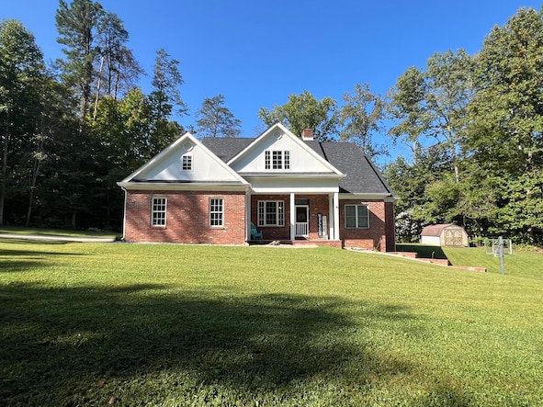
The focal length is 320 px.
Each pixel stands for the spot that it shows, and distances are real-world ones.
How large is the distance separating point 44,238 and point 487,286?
18391mm

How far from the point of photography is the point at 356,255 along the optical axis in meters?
12.8

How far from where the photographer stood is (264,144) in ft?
61.2

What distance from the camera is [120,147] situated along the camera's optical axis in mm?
29361

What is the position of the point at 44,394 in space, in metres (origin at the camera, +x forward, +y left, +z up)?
(2.12, 1.52, -1.28)

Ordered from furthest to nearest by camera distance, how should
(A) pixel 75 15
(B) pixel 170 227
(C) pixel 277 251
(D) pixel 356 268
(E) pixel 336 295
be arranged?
1. (A) pixel 75 15
2. (B) pixel 170 227
3. (C) pixel 277 251
4. (D) pixel 356 268
5. (E) pixel 336 295

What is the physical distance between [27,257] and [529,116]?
33.5 m

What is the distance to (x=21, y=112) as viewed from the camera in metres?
26.3

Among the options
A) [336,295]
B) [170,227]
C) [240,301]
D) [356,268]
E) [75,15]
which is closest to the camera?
[240,301]

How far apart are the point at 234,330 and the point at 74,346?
149 centimetres

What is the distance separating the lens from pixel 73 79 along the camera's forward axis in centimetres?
3054

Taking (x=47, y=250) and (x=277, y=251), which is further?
(x=277, y=251)

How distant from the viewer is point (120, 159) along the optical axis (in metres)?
29.7

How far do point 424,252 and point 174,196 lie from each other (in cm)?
1680

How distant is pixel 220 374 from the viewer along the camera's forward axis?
8.16 feet

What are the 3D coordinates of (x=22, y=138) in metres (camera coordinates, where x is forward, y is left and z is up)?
(27.49, 21.48, 5.62)

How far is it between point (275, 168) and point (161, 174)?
633cm

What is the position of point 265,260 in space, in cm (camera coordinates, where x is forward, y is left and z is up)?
(1036, 18, -186)

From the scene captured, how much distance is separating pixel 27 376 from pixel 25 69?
115ft

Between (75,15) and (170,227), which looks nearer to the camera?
(170,227)

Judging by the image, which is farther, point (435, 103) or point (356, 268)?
point (435, 103)

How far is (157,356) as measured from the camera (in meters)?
2.70

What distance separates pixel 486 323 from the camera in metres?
4.29
